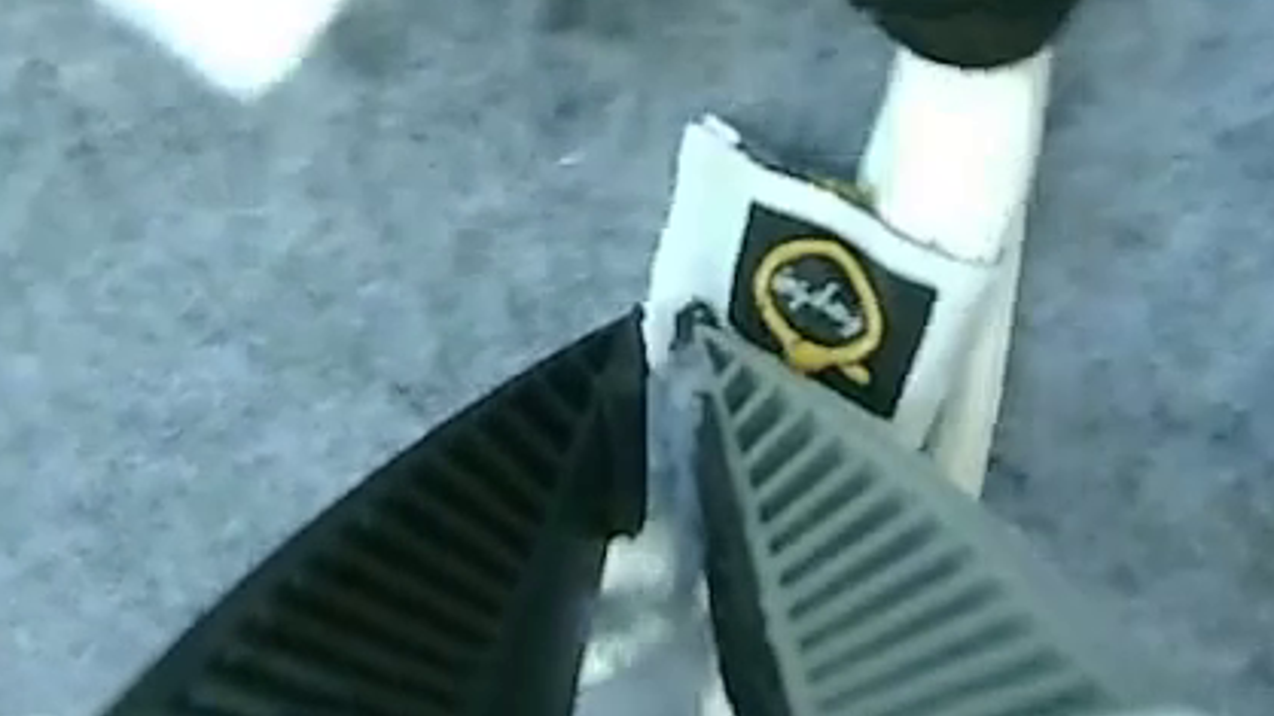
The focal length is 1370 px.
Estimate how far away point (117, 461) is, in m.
0.138
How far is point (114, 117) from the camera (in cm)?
11.8
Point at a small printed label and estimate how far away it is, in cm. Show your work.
Position in the image: (818, 300)
Edge pixels: (738, 259), (912, 355)
Span in the image = √((912 - 738)² + (355 - 259)²) = 199 px
True span ≈ 1.7 cm
Depth = focal length · true span / span in the image = 1370 · 1.7 / 199 = 11.7 cm
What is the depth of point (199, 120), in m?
0.118
